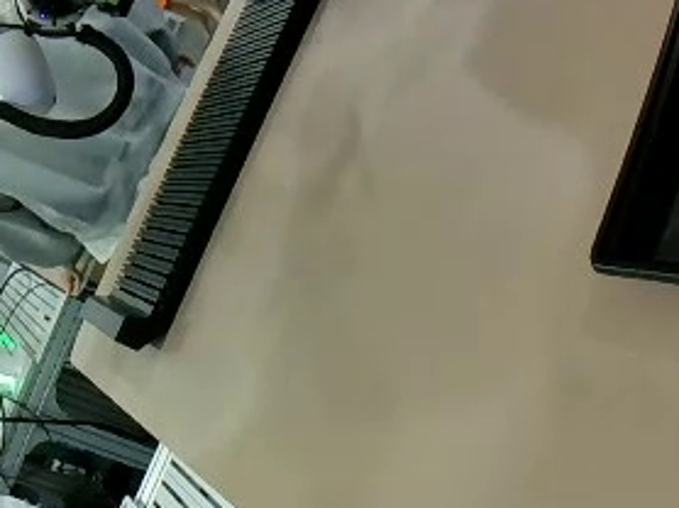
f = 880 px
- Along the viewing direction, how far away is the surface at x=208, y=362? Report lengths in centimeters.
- Roughly 76.1 centimeters.
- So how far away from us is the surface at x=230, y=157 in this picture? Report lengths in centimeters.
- Roughly 89.4 centimeters.
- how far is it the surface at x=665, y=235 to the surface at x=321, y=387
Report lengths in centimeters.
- Just about 28.2 centimeters.
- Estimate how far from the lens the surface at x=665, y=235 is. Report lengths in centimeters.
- Maybe 38.6 centimeters.
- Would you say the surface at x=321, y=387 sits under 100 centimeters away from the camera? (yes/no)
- Yes
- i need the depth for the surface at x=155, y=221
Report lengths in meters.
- Depth: 0.989 meters.
